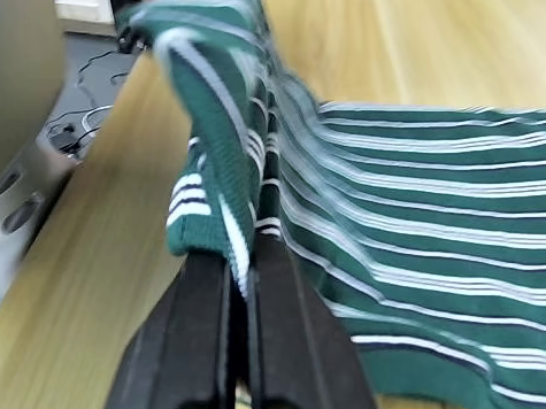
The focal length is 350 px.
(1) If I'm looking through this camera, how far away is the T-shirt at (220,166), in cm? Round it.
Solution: About 8cm.
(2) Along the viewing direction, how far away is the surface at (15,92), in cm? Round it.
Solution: Roughly 14cm from the viewpoint.
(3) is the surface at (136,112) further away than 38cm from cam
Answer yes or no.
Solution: no
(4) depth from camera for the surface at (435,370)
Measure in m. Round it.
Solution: That's 0.15m.
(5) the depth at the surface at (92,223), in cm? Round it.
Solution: 20cm.
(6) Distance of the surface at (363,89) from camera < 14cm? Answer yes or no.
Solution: no
